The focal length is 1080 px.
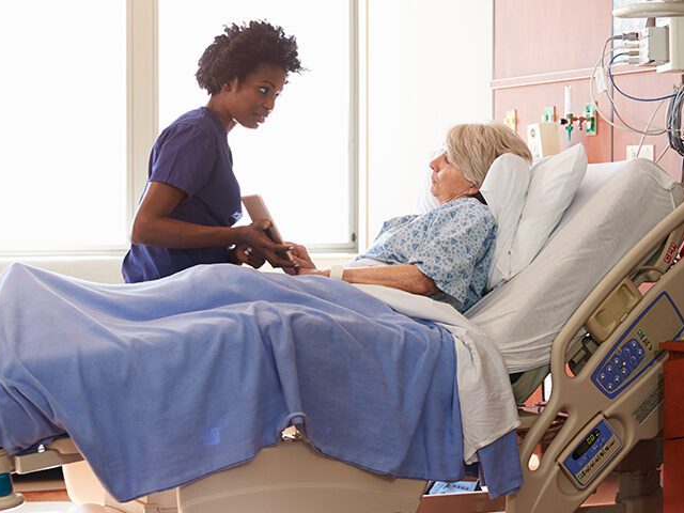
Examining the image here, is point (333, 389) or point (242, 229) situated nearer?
point (333, 389)

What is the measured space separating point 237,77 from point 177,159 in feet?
1.03

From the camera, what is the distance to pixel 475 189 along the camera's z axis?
9.66ft

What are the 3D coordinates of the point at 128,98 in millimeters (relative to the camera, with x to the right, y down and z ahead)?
(-1020, -756, 5239)

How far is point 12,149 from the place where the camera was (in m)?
5.13

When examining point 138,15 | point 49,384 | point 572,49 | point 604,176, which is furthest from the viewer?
point 138,15

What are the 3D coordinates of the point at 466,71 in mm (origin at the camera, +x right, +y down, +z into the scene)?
(549, -818, 4734)

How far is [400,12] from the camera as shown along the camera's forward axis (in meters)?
5.35

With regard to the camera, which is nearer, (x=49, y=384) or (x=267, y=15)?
(x=49, y=384)

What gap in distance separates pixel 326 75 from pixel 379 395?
3.77 metres

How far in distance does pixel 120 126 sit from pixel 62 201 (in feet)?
1.48

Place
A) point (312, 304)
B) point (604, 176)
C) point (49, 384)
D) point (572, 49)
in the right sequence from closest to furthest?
point (49, 384) → point (312, 304) → point (604, 176) → point (572, 49)

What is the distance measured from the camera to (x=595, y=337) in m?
2.62

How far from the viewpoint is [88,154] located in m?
5.26

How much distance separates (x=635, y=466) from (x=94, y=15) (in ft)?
11.6

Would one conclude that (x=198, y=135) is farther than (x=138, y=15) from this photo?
No

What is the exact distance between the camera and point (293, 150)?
5.82 metres

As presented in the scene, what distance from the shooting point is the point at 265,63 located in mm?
2890

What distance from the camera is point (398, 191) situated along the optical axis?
535cm

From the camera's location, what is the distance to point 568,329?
2557mm

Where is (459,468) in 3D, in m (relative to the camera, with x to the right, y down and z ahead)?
(0.26, 0.47, 2.39)

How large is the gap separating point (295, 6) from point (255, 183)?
0.97 meters

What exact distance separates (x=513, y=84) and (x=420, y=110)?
0.93 metres
